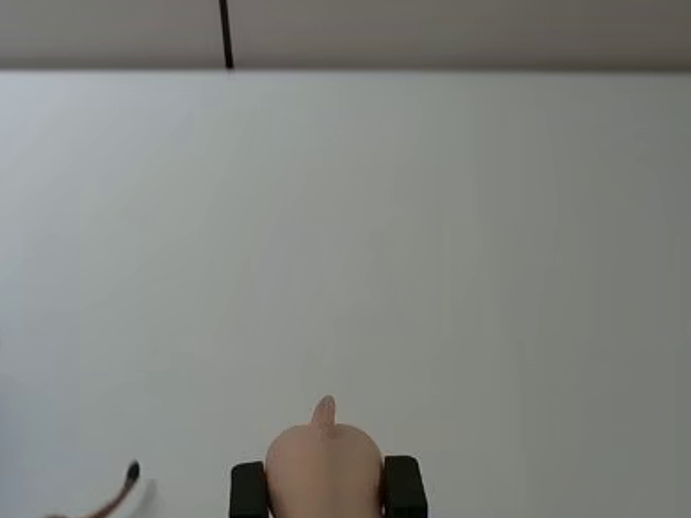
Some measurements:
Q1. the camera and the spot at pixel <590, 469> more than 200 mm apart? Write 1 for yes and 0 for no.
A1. 1

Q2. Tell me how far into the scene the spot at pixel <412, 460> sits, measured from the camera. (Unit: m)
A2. Approximately 0.161 m.

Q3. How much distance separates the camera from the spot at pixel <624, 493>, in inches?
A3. Roughly 9.1 in.

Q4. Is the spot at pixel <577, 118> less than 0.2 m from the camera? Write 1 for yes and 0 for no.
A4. 0

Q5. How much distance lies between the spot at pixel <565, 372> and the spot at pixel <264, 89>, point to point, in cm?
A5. Close to 22.6 cm.

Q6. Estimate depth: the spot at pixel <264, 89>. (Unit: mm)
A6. Somewhere near 393 mm.

